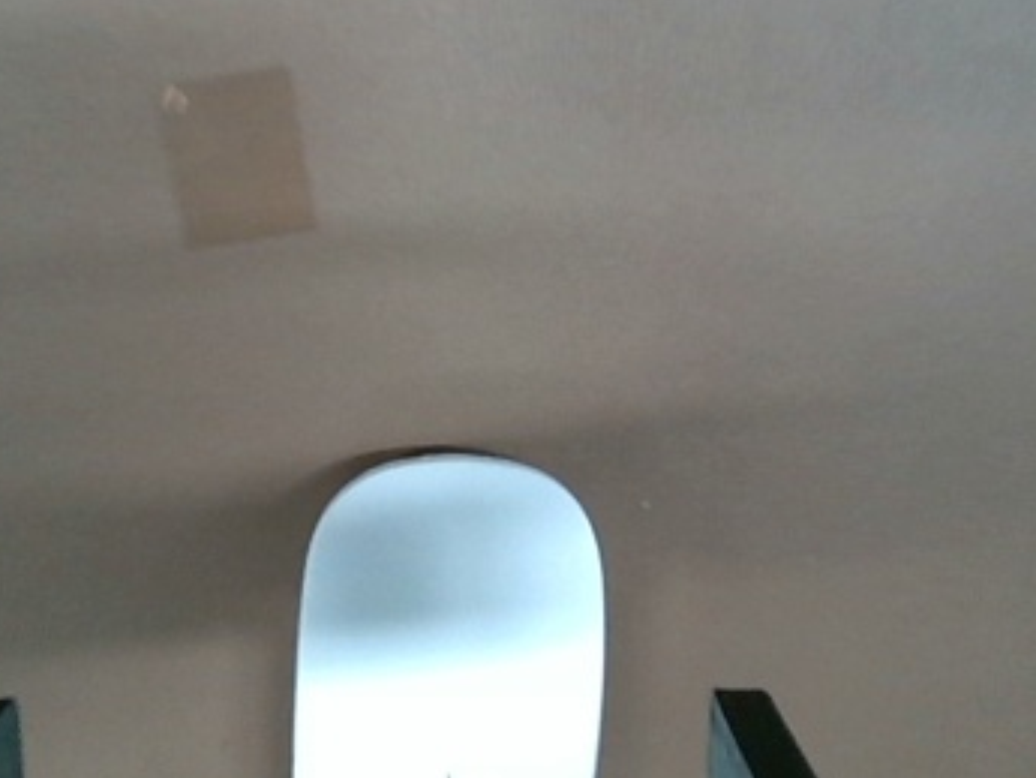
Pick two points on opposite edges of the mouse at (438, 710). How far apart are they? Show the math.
Real size ≈ 6.0 cm
Opposite edges: (292, 710), (602, 710)
Size in the image = 602 − 292 = 310 px
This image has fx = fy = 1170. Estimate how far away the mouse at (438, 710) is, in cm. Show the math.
Depth = focal length × real size / size in the image = 1170 × 6.0 / 310 = 22.6 cm
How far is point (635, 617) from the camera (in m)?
0.240
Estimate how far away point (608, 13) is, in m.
0.210
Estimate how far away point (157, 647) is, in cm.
22.9
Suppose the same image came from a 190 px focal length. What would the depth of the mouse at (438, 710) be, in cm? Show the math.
Depth = focal length × real size / size in the image = 190 × 6.0 / 310 = 3.7 cm
